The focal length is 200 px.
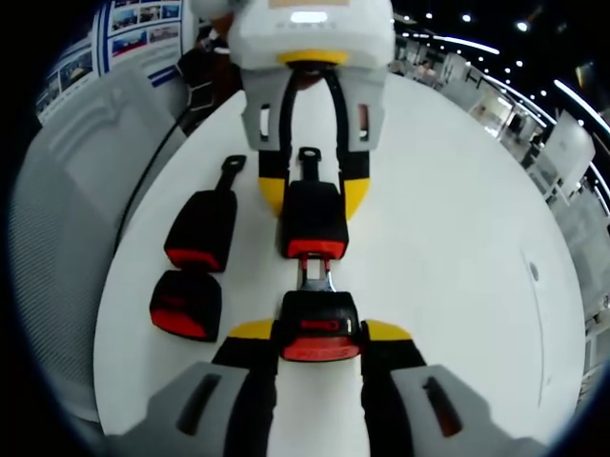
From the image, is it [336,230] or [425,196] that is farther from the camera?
[425,196]

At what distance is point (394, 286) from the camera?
0.532 ft

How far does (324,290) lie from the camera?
5.20 inches

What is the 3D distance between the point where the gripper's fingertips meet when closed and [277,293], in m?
0.041

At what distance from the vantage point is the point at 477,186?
11.44 inches

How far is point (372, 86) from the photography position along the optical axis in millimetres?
101

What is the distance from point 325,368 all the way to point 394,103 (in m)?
0.664

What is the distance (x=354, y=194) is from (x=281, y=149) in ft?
0.220

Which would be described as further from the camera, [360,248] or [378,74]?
[360,248]

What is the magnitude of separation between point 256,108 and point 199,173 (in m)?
0.149

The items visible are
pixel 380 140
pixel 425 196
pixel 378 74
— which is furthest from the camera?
pixel 380 140

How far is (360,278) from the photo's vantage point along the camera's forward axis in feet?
0.538

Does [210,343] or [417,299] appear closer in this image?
[210,343]

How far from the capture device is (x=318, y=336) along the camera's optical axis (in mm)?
104

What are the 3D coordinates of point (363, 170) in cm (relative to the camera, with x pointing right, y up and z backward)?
(4.0, 4.7, -14.7)

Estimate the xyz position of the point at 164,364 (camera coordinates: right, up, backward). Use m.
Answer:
(-0.116, -0.103, -0.100)

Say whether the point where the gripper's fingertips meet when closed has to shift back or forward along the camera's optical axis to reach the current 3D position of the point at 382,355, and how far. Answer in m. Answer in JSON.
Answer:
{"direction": "back", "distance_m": 0.056}

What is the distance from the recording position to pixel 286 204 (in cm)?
16.7

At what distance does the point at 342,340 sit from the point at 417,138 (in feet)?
1.363

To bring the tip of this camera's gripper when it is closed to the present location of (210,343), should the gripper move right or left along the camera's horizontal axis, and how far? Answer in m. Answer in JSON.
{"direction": "left", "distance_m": 0.079}

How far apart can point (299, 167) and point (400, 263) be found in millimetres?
157

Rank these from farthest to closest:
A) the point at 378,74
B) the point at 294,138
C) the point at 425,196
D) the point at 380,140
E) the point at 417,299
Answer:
the point at 380,140 > the point at 294,138 > the point at 425,196 > the point at 417,299 > the point at 378,74

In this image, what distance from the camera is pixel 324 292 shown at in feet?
0.423

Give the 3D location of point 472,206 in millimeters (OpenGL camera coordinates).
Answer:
(260, 43, -249)

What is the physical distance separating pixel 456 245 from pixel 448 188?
117 millimetres

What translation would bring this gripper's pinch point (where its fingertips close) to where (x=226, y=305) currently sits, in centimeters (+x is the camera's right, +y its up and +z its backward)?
(-7.0, 0.6, -1.2)

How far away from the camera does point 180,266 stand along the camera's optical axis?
0.136 m
